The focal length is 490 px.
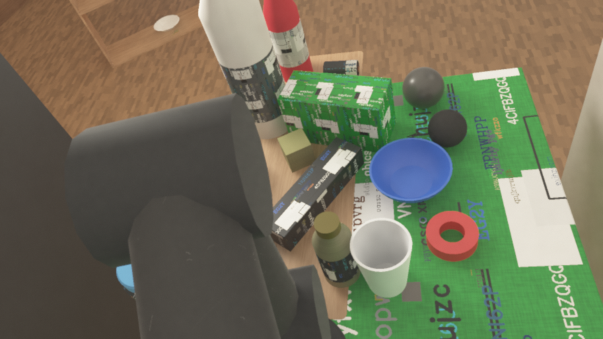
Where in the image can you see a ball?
(447, 128)

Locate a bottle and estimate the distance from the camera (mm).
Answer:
(334,250), 564 mm

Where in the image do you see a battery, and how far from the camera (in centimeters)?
(342, 67), 86.6 centimeters

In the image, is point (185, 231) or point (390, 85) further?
point (390, 85)

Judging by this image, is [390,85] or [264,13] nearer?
[390,85]

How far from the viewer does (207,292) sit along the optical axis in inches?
8.91

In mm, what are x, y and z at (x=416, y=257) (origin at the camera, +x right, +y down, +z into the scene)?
(150, 114, 633)

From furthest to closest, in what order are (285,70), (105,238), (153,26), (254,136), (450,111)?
(153,26), (285,70), (450,111), (254,136), (105,238)

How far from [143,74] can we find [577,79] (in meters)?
1.886

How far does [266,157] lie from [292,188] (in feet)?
0.403

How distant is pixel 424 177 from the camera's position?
2.318ft

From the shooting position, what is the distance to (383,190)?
692mm

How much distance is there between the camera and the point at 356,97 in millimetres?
713

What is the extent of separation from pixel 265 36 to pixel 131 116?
1645mm

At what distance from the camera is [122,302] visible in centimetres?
117.6

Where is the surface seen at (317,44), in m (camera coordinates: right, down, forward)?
(0.076, -0.572, 2.227)

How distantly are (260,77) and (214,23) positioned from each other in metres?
0.110

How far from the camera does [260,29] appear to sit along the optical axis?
0.696m

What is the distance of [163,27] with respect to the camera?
8.555 feet

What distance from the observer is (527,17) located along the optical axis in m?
2.029

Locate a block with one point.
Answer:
[297, 150]
